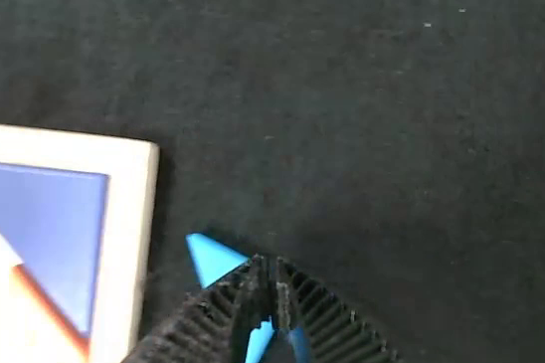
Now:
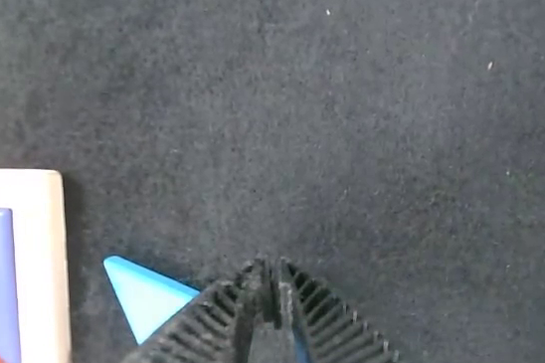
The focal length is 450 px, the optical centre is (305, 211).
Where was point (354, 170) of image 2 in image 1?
[438, 172]
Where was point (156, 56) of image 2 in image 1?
[265, 47]
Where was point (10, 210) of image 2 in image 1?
[107, 176]
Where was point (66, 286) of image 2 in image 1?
[146, 258]
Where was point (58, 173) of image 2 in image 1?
[156, 146]
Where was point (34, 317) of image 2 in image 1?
[114, 284]
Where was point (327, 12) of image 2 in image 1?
[426, 24]
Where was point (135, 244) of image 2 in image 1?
[220, 223]
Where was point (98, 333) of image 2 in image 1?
[171, 309]
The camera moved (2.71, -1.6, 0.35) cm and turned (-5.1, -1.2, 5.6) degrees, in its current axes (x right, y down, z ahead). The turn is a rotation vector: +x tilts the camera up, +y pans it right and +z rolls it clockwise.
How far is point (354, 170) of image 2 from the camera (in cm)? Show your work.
In image 1: (438, 172)
Lens distortion: small
Corrected for the turn = (438, 172) rotated by (5.1, 1.2, -5.6) degrees = (444, 117)
Disparity in x = 444 − 354 = 90 px
Pixels from centre = 444 − 305 = 139 px
Depth = (focal length × move right − pixels from centre × move ahead) ÷ disparity = (450 × 2.71 − 139 × 0.35) ÷ 90 = (1219.5 − 48.65) ÷ 90 = 1170.85 ÷ 90 = 13.0 cm
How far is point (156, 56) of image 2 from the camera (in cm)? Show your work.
In image 1: (265, 47)
Lens distortion: small
Corrected for the turn = (265, 47) rotated by (5.1, 1.2, -5.6) degrees = (255, 5)
Disparity in x = 255 − 156 = 99 px
Pixels from centre = 255 − 305 = -50 px
Depth = (focal length × move right − pixels from centre × move ahead) ÷ disparity = (450 × 2.71 − (-50) × 0.35) ÷ 99 = (1219.5 − (-17.5)) ÷ 99 = 1237 ÷ 99 = 12.5 cm
